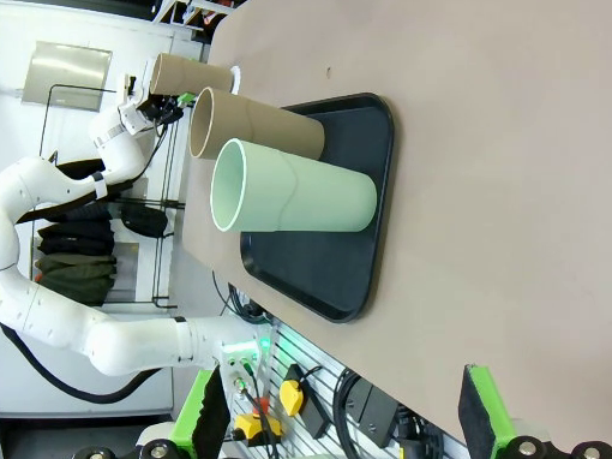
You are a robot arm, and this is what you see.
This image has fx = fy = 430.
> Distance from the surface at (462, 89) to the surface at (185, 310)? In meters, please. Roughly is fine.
4.0
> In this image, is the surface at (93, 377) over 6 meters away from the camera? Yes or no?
no
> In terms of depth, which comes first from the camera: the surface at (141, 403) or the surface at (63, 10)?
surface at (63, 10)
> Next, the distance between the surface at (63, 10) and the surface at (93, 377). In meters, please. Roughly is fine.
3.8
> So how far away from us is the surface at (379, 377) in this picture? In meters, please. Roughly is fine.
0.4
